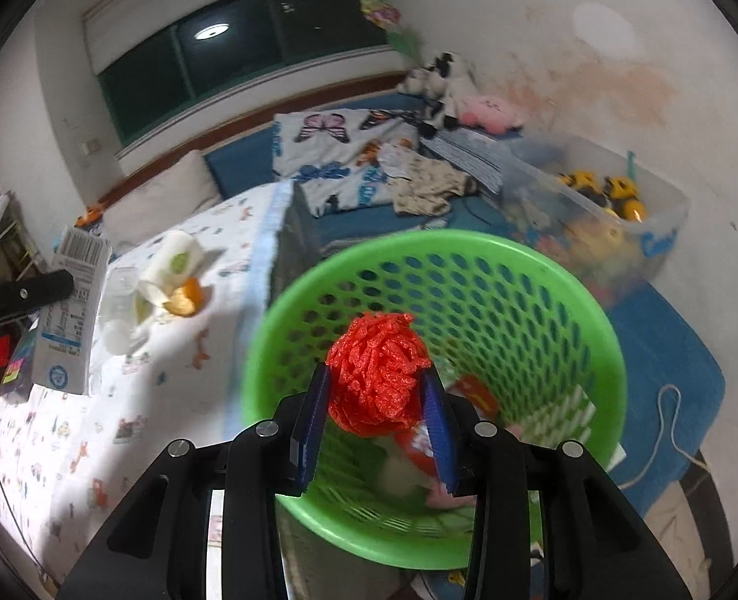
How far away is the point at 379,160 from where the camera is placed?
997 mm

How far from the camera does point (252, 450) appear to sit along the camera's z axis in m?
0.066

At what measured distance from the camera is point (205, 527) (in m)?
0.052

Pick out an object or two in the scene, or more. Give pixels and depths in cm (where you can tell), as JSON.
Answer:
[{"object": "green basket", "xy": [585, 323], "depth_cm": 18.8}, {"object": "red foam net wad", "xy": [377, 371]}]

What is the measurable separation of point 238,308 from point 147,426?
5.94 inches

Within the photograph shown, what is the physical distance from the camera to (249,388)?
184 mm

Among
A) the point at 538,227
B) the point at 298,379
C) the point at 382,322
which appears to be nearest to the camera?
the point at 382,322

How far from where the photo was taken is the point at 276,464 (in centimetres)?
6.9

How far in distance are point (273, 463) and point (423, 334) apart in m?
0.299

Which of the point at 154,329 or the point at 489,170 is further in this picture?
the point at 489,170

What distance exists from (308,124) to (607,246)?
1070 millimetres

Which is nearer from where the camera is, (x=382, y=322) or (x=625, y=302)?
(x=382, y=322)

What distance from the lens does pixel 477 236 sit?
266 millimetres

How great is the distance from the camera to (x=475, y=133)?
2.839 feet

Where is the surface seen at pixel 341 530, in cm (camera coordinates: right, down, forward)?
(-1.4, 11.4, 11.7)

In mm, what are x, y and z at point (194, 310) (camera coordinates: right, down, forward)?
(-190, 13, 289)

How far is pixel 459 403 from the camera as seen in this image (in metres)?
0.090

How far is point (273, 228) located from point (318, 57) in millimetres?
1807
